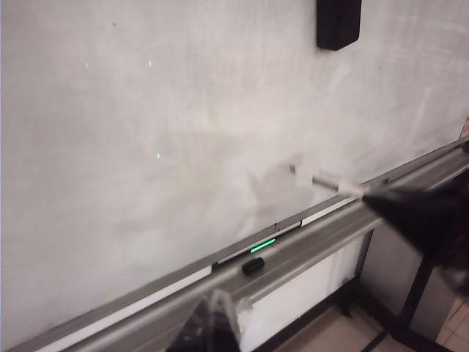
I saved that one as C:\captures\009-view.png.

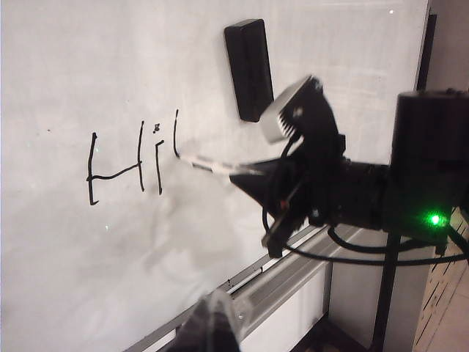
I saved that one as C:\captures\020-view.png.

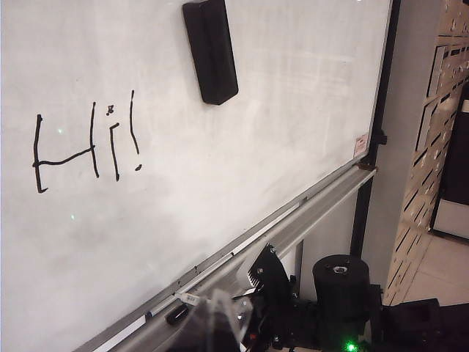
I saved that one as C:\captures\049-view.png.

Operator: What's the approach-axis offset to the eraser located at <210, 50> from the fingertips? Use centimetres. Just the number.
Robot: 36.6
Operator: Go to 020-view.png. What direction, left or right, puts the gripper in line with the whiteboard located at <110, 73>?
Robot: left
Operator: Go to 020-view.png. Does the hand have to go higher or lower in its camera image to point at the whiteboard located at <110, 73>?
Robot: up
